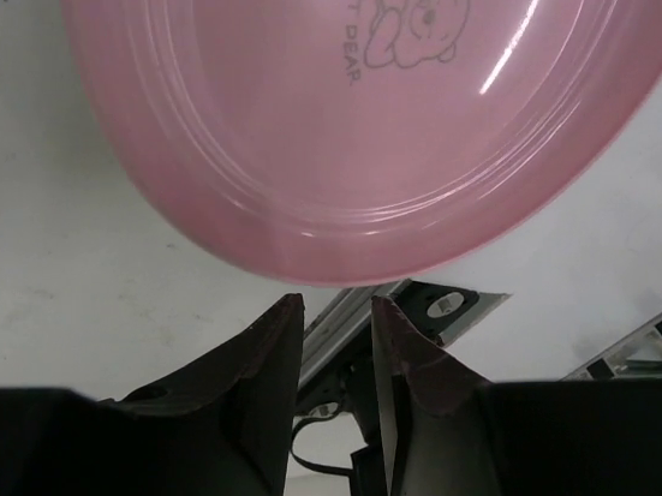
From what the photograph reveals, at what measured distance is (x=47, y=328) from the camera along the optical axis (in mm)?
247

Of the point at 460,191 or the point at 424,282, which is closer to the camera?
the point at 460,191

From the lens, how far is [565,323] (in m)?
0.491

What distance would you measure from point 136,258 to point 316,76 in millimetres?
127

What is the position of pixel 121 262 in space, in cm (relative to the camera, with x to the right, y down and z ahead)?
(-9.9, 0.7, 22.6)

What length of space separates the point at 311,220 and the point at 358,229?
23 millimetres

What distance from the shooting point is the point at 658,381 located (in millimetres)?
33

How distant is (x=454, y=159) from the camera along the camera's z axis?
0.207 metres

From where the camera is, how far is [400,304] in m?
0.330

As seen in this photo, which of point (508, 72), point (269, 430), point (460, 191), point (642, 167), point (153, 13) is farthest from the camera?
point (642, 167)

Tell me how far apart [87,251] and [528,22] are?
207 millimetres

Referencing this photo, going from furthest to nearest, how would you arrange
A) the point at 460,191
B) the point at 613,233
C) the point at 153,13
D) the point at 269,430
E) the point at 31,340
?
the point at 613,233 → the point at 31,340 → the point at 460,191 → the point at 153,13 → the point at 269,430

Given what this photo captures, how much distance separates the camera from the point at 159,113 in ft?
0.477

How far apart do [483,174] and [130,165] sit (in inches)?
5.76

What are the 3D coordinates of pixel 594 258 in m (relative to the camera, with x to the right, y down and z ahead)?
(0.223, 0.009, 0.385)

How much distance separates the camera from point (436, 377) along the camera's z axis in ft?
0.263

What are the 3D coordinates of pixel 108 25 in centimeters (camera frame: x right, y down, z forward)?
(-5.8, -5.8, 12.6)

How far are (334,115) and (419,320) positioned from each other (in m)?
0.224

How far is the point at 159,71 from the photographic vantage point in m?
0.140

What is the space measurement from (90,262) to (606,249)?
1.227 ft

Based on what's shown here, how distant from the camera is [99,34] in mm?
125

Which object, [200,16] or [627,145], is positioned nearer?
[200,16]

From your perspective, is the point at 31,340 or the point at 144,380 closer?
the point at 31,340
